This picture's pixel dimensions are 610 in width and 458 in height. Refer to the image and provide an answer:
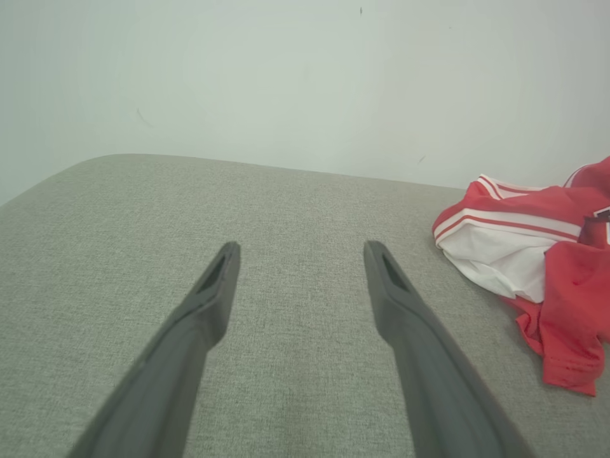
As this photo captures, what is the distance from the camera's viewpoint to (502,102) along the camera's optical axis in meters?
0.612

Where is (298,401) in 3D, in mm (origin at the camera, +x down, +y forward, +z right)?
(105, 180, -4)

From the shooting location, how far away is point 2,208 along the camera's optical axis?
32.8cm

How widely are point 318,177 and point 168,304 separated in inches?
11.64

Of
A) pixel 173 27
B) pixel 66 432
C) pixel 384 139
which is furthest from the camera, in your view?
pixel 384 139

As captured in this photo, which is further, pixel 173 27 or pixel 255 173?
pixel 173 27

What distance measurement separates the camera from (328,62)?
575 millimetres

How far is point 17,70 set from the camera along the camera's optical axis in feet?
1.819

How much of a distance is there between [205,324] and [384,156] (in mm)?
640

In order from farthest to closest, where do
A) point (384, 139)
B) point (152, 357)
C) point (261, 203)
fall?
1. point (384, 139)
2. point (261, 203)
3. point (152, 357)

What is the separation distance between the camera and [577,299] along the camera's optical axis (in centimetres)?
22.0

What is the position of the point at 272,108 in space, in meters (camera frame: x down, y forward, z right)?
(-0.237, 0.610, -0.062)

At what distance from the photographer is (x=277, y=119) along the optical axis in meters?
0.621

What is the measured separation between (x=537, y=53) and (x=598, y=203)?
479 millimetres

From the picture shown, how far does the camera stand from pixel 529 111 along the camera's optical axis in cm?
61.9

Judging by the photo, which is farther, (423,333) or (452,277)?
(452,277)

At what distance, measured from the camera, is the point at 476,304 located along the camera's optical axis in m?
0.257

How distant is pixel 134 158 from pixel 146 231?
0.259m

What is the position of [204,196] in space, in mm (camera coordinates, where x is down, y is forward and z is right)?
(-38, 358, -116)

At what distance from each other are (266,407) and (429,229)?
0.258 metres

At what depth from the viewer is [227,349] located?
20.0 cm

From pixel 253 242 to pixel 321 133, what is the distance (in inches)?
16.23

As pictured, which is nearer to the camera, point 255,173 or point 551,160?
point 255,173
